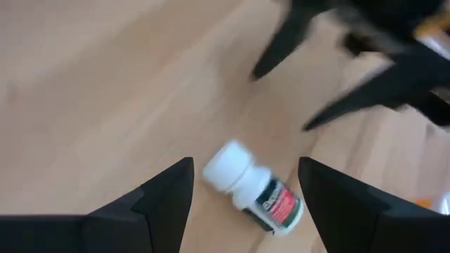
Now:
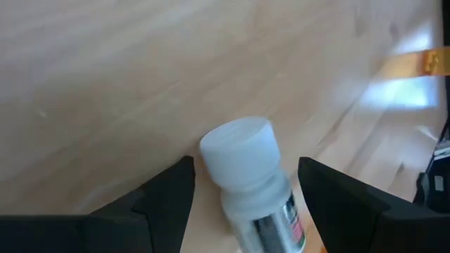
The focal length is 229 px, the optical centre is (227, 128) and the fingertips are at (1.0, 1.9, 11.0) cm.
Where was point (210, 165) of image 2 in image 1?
[208, 178]
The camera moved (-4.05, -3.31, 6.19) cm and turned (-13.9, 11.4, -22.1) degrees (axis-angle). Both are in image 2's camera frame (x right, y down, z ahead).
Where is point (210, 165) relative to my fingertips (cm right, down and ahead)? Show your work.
In image 1: (208, 178)
Lens distortion: small
With the camera's turn undone = (208, 178) rotated by (13.9, -11.4, 22.1) degrees = (155, 104)
Shift in y = 104 - 165 = -61 px
Pixels from centre = 104 - 128 = -24 px
Depth = (focal length * move down - pixels from centre * move ahead) / shift = (229 * (-3.31) - (-24) * 6.19) / (-61) = (-757.99 - (-148.56)) / (-61) = -609.43 / (-61) = 10.0 cm
Right of the camera = (x - centre x) * depth / focal length = (210 - 227) * 10.0 / 229 = -0.7 cm
Down from the camera = (y - centre y) * depth / focal length = (165 - 128) * 10.0 / 229 = 1.6 cm
From the fingertips = (right, down, depth) - fingertips = (-0.7, 1.6, 10.0) - (1.0, 1.9, 11.0) = (-1.7, -0.3, -1.0) cm
Between the fingers? yes
